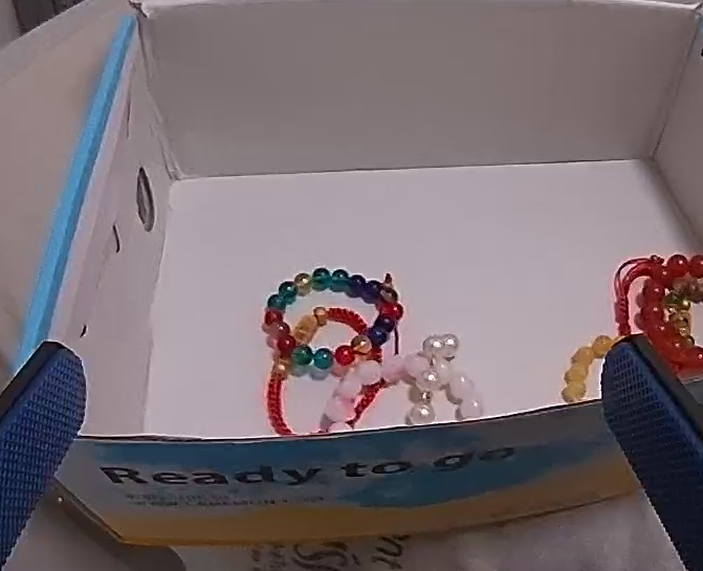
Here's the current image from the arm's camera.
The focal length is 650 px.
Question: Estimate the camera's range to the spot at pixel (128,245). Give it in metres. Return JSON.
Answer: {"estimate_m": 0.285}

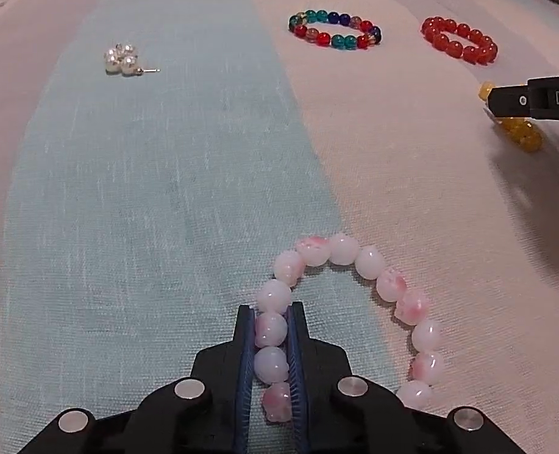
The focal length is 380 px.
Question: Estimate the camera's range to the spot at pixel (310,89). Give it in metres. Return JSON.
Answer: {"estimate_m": 0.199}

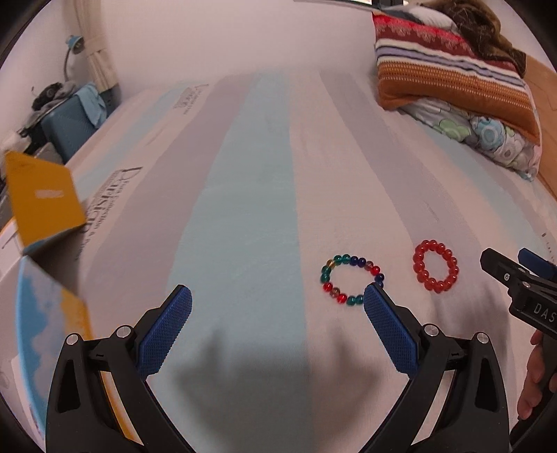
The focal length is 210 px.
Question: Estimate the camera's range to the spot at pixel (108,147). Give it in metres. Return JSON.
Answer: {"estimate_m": 0.494}

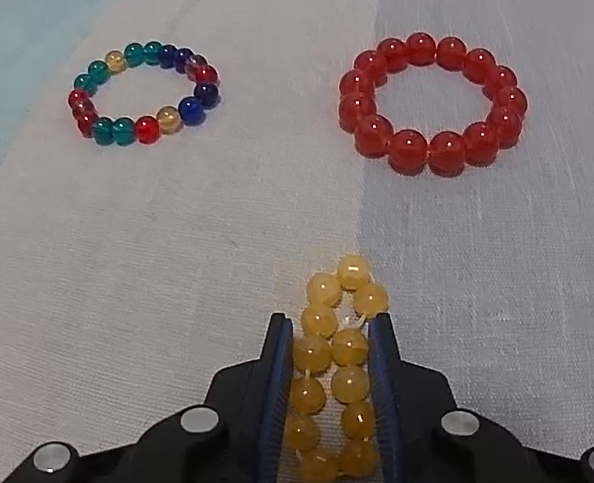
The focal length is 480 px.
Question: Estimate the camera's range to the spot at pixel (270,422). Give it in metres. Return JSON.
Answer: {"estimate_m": 0.084}

